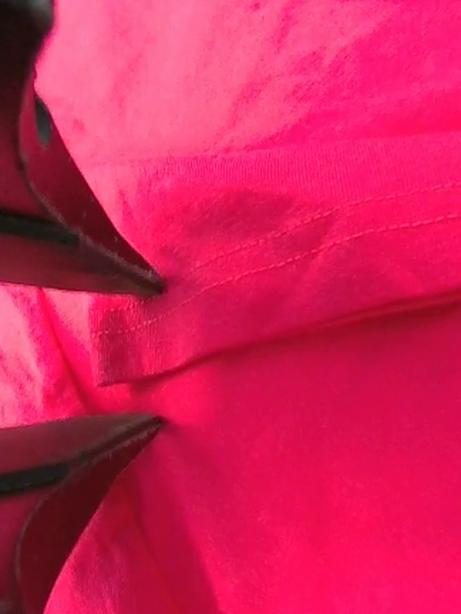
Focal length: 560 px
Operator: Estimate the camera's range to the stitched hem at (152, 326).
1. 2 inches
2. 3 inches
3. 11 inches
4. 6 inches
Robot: 4
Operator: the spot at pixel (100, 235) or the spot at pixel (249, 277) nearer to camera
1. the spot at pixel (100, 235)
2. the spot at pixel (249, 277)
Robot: 1
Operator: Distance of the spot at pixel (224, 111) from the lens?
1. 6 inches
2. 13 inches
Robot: 1
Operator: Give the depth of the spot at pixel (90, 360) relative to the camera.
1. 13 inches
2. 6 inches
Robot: 2
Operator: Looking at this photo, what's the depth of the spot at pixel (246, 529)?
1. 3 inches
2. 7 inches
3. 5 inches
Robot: 3
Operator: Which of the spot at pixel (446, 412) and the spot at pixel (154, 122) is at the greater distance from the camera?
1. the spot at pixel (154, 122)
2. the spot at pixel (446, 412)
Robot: 1
